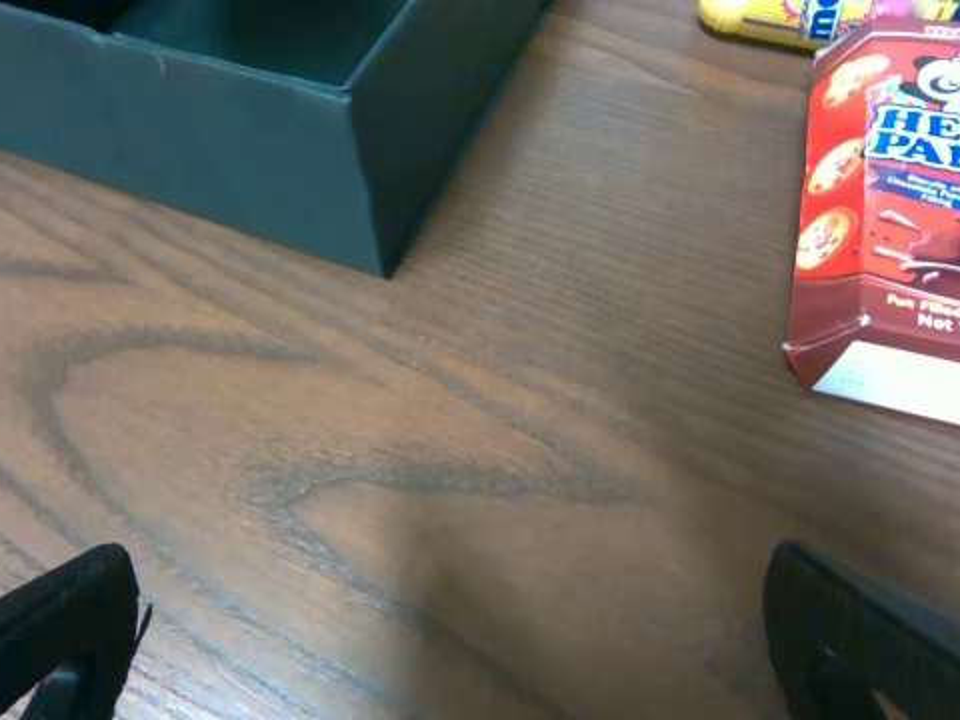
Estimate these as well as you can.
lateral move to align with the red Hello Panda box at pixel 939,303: right by 13.2 cm
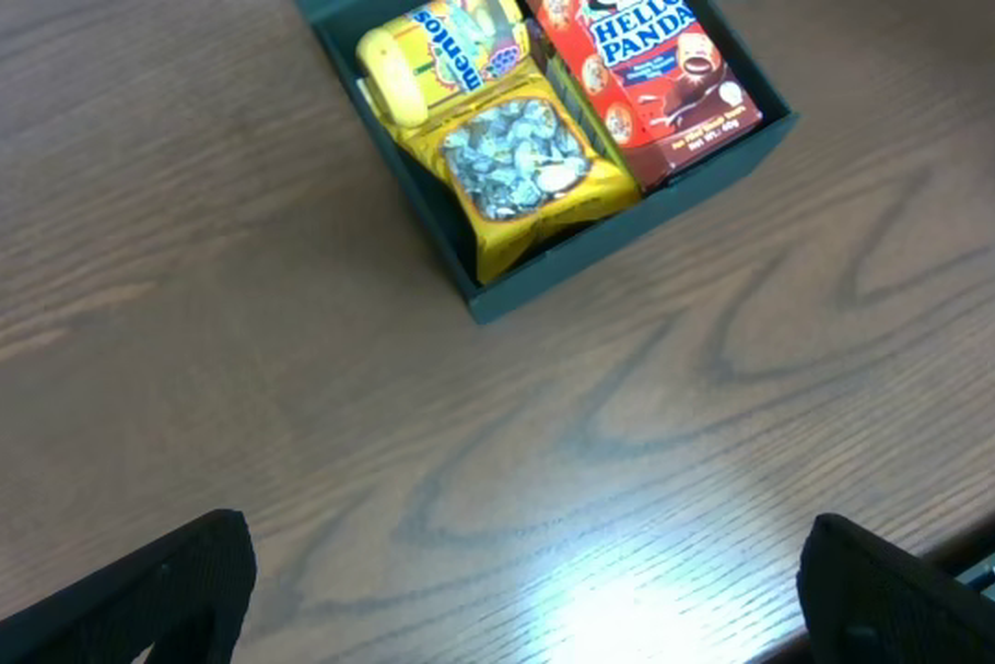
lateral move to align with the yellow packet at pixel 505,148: left by 0.9 cm
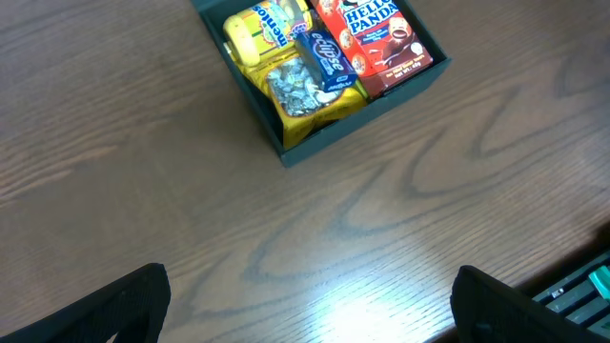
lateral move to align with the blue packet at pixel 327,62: right by 2.1 cm
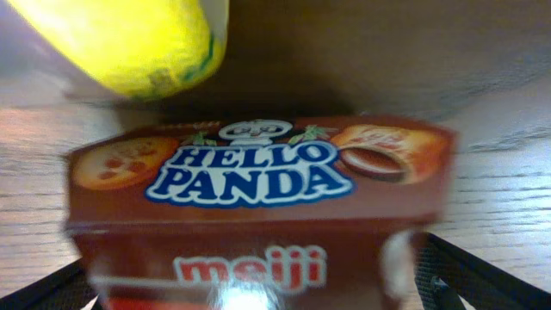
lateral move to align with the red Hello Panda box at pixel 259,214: left by 0.2 cm
